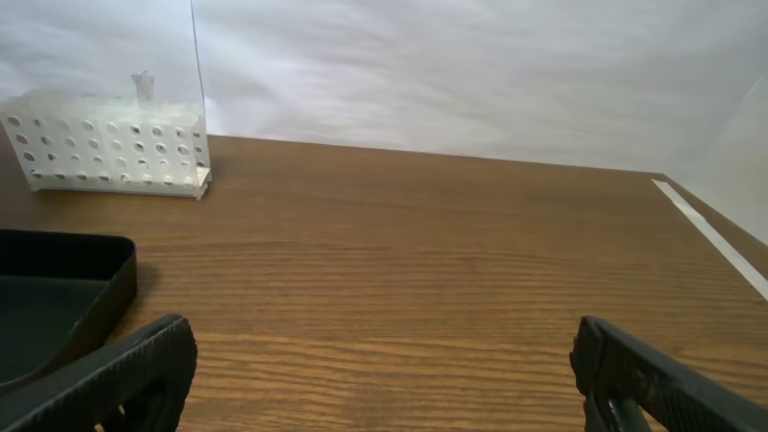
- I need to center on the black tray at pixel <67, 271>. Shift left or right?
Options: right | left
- left
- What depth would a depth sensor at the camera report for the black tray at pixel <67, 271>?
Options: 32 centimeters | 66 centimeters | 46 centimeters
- 32 centimeters
